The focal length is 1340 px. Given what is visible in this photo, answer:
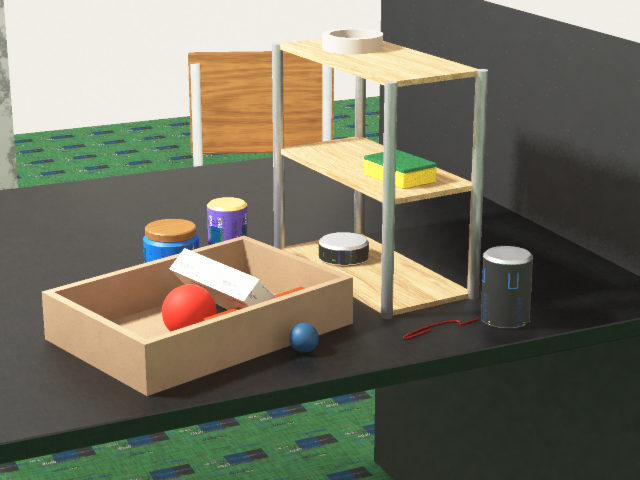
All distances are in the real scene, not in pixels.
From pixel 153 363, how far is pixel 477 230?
0.586m

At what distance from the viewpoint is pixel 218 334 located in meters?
1.862

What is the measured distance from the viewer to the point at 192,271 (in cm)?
201.8

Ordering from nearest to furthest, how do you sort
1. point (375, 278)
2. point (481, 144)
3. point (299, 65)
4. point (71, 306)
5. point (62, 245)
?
point (71, 306) < point (481, 144) < point (375, 278) < point (62, 245) < point (299, 65)

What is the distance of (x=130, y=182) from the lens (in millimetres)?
2751

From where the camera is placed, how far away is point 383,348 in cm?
195.2

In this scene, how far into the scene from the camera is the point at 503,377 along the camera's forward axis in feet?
8.816

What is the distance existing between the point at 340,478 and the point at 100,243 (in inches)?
43.63

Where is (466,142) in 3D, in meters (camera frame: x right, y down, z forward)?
(0.294, -0.196, 2.693)

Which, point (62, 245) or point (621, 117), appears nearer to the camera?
point (621, 117)

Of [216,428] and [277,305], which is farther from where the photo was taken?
[216,428]

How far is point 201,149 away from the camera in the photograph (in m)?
3.927

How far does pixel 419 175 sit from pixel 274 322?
0.338m

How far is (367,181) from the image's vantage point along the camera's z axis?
209.8cm

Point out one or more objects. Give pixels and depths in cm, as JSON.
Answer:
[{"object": "box", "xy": [220, 281], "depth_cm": 197.3}, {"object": "sponge", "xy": [405, 169], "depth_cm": 204.9}]

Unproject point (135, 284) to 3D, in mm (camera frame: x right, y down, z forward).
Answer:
(-283, 68, 2057)

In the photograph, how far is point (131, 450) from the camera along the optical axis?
336.8 cm

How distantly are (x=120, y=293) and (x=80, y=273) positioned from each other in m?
0.228
